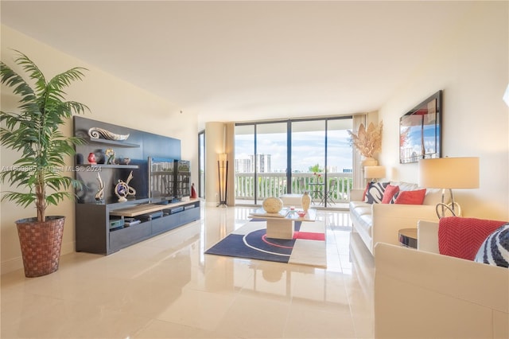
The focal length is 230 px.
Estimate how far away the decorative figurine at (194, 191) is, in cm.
473.0
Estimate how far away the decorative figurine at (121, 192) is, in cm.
338.3
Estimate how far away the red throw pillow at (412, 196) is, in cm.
251.8
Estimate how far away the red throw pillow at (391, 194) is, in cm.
327.3
